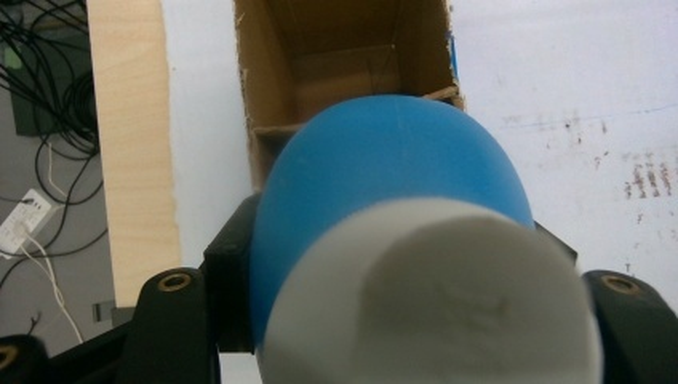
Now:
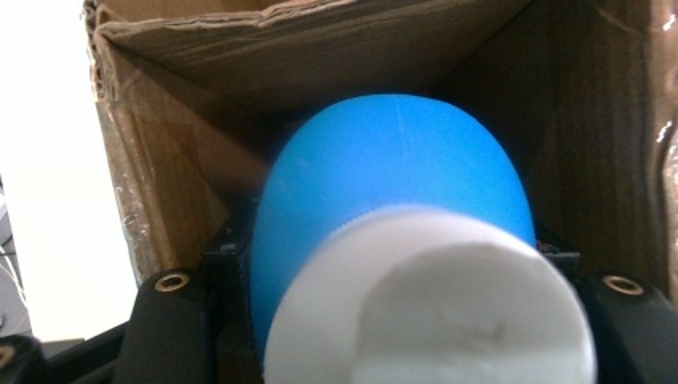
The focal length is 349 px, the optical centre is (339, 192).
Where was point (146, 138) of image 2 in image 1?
[262, 169]
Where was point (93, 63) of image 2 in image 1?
[248, 141]
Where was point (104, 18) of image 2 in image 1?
[254, 125]
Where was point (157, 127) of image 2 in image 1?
[265, 164]
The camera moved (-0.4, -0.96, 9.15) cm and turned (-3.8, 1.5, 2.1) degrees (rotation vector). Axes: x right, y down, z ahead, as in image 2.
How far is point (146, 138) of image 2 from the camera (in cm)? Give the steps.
In image 1: (262, 169)
Lens distortion: small
Without the rotation = (262, 169) rotated by (3.8, -1.5, -2.1) degrees = (251, 148)
Parallax in x = 251 - 146 = 105 px
Pixels from centre = 251 - 339 = -88 px
Depth = (focal length × move right - pixels from centre × move ahead) / parallax = (349 × (-0.4) - (-88) × 9.15) / 105 = (-139.6 - (-805.2)) / 105 = 665.6 / 105 = 6.3 cm
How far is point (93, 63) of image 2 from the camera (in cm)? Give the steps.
In image 1: (248, 141)
Lens distortion: small
Without the rotation = (248, 141) rotated by (3.8, -1.5, -2.1) degrees = (235, 120)
Parallax in x = 235 - 93 = 142 px
Pixels from centre = 235 - 339 = -104 px
Depth = (focal length × move right - pixels from centre × move ahead) / parallax = (349 × (-0.4) - (-104) × 9.15) / 142 = (-139.6 - (-951.6)) / 142 = 812 / 142 = 5.7 cm
